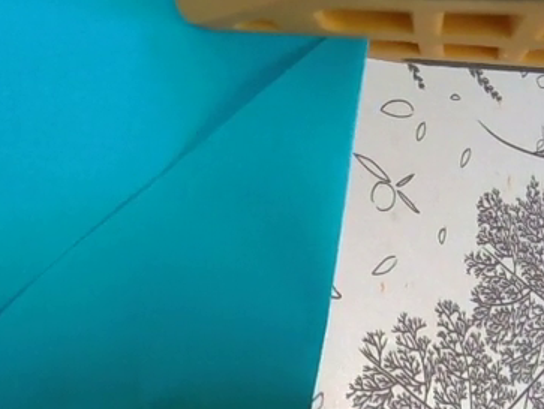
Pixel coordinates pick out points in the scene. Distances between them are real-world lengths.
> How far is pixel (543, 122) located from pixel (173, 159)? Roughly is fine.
12 cm
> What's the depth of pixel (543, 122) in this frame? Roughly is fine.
16 cm
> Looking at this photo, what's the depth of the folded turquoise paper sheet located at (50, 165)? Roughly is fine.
8 cm
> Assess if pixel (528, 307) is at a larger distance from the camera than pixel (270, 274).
yes
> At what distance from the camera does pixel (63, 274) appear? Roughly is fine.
8 cm
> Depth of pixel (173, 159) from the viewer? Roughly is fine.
9 cm
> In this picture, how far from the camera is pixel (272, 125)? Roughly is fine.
9 cm
